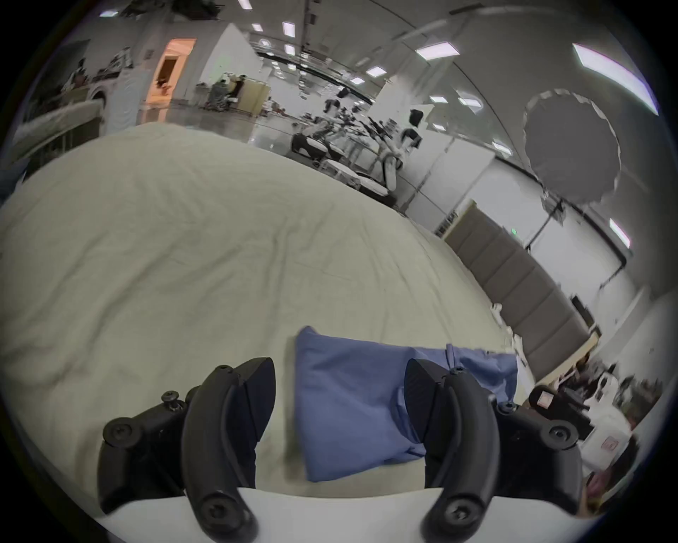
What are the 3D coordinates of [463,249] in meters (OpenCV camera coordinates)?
(0.831, -0.152, 1.170)

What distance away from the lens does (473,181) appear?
7.411 ft

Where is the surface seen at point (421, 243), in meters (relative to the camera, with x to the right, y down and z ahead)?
(0.384, -0.135, 0.888)

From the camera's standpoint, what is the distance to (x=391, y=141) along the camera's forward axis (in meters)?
2.046

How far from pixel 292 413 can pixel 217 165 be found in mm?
612

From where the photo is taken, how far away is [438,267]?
0.760 metres

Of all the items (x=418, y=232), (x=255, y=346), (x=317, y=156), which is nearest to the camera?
(x=255, y=346)

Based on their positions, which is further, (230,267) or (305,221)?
(305,221)

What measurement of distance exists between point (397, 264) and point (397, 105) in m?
6.337

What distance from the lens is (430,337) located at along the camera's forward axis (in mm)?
378

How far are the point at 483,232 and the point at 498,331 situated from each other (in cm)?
68.3

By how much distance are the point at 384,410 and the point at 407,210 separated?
3.761 m

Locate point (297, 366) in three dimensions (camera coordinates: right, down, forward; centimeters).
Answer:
(-4.5, 10.2, 20.0)

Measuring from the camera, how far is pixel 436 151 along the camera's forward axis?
118.45 inches

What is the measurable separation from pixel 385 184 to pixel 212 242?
9.211 feet

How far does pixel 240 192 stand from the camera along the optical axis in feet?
1.328

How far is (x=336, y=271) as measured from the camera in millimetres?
370

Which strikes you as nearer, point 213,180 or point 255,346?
point 255,346

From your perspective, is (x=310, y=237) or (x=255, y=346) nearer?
(x=255, y=346)

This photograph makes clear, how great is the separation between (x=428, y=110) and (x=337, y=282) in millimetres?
3975

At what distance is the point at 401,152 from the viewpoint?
2166 mm

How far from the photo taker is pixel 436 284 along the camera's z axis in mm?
611

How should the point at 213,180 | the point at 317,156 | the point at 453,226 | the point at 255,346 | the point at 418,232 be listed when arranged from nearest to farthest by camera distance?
the point at 255,346, the point at 213,180, the point at 418,232, the point at 453,226, the point at 317,156
